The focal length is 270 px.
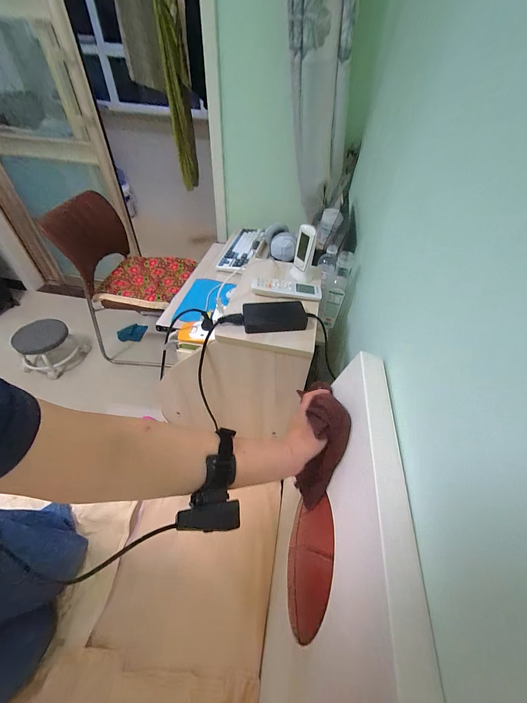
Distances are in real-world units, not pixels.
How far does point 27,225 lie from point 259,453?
2693 millimetres

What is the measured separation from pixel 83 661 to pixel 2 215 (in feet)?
8.983

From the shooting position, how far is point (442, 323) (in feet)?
2.747

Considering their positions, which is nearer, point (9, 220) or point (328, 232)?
point (328, 232)

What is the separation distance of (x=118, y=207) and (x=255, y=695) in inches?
87.75

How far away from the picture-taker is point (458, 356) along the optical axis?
845 mm

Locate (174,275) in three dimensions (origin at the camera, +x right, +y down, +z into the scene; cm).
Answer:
(-50.8, -43.2, 154.6)

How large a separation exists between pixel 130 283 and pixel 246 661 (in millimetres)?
1550

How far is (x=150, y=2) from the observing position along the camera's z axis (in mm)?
1547

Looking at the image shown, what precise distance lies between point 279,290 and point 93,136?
1738 mm

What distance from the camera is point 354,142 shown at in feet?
4.020

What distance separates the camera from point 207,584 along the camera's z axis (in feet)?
2.127

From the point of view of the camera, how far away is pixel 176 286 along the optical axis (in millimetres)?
1482

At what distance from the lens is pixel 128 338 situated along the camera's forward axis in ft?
6.186

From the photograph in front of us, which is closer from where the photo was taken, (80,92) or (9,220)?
(80,92)

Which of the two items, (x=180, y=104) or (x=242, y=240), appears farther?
(x=180, y=104)

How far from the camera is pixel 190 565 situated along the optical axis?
2.223 ft

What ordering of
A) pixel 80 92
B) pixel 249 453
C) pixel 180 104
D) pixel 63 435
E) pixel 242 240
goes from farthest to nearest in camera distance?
1. pixel 180 104
2. pixel 80 92
3. pixel 242 240
4. pixel 249 453
5. pixel 63 435

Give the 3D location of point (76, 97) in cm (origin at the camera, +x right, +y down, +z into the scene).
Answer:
(-98.4, -133.6, 143.2)

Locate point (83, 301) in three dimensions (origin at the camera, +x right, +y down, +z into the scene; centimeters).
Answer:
(-152.0, -41.9, 229.6)

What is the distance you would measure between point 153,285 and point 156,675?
1428 millimetres

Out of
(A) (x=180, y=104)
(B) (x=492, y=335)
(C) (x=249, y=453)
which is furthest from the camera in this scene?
(A) (x=180, y=104)

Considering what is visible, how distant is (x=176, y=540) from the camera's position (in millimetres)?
716
